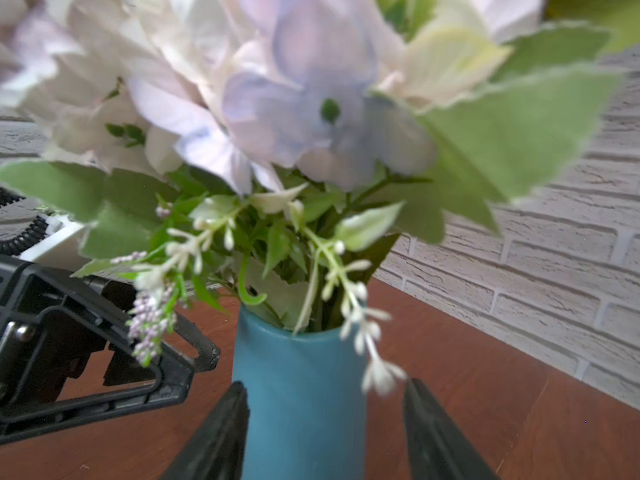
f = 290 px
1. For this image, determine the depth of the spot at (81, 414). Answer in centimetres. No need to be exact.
13 cm
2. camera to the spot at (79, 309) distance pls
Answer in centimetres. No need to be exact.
14 cm
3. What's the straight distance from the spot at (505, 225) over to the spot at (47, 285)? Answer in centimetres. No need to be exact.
53 cm
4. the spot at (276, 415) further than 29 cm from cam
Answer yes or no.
no
